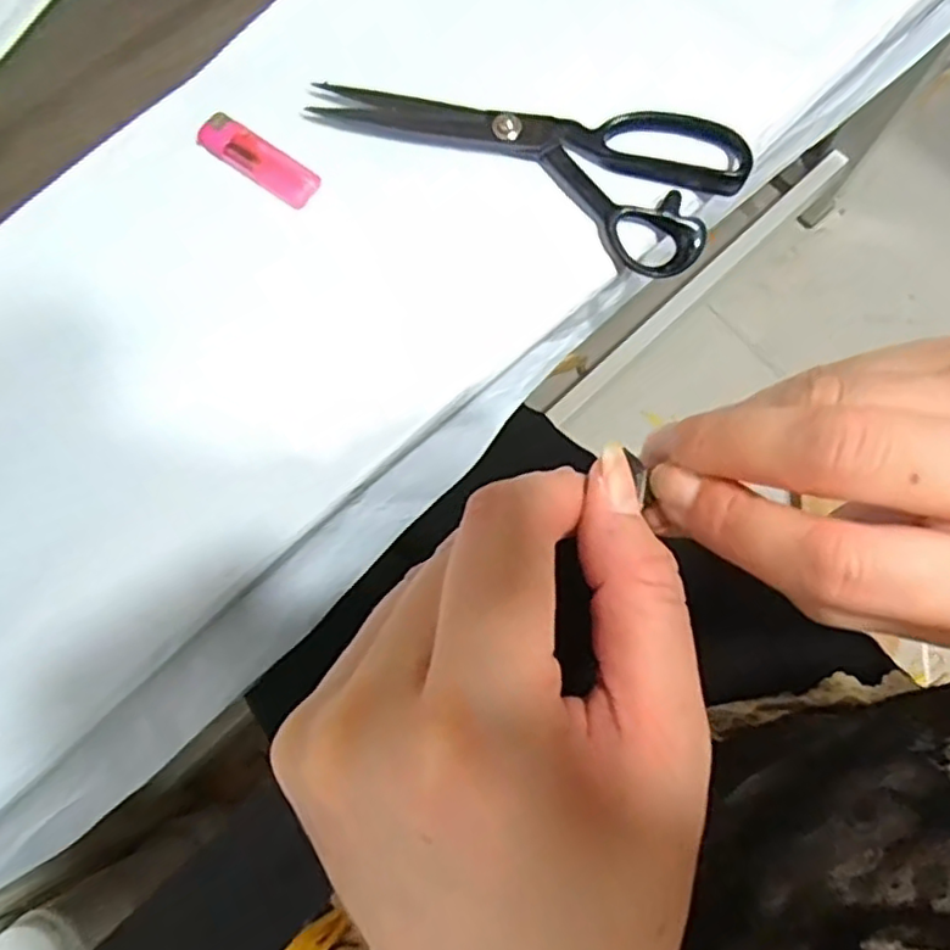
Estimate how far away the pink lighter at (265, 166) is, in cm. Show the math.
Edges: (203, 124), (313, 196)
Physical span parallel to the image plane ≈ 7.6 cm
Span in pixels = √((313 − 203)² + (196 − 124)²) = 131 px
Focal length ≈ 750 px
Distance from the camera = focal length × physical span / span in pixels = 750 × 7.6 / 131 = 43.5 cm
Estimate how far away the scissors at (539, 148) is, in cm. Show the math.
Edges: (303, 110), (705, 245)
Physical span parallel to the image plane ≈ 24.0 cm
Span in pixels = √((705 − 303)² + (245 − 110)²) = 424 px
Distance from the camera = focal length × physical span / span in pixels = 750 × 24.0 / 424 = 42.5 cm
